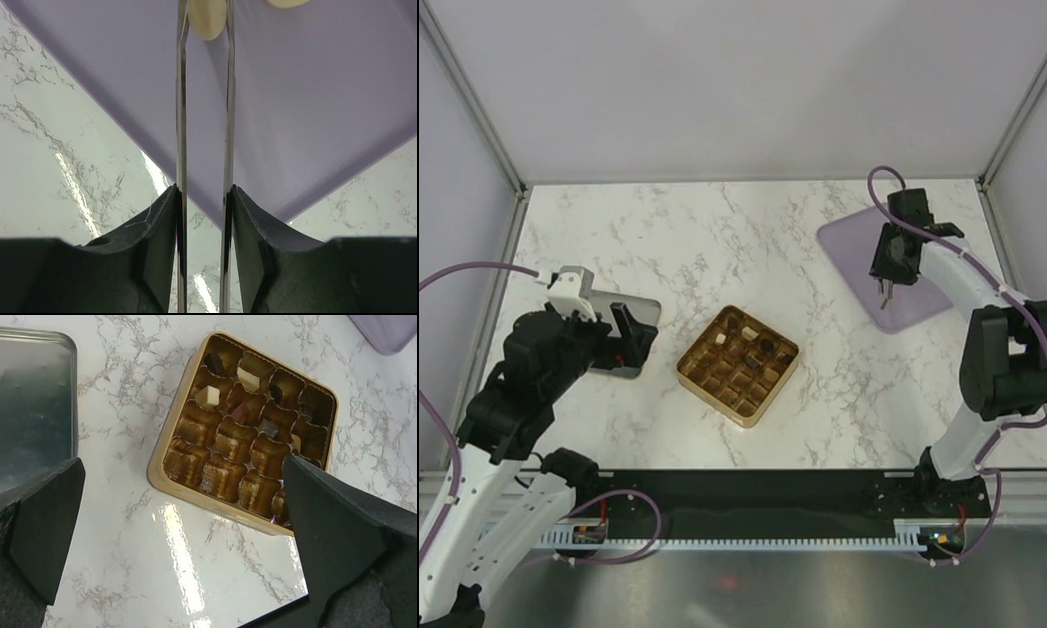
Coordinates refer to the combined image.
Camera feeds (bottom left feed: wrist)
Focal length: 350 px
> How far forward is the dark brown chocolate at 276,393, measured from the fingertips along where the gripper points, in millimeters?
223 mm
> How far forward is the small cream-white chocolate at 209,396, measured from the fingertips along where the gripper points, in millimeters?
184 mm
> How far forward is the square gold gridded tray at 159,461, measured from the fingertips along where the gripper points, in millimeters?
102 mm
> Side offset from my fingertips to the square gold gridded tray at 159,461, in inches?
left: 0.9 in
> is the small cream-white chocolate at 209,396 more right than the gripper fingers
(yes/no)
yes
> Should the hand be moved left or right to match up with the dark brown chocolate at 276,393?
right
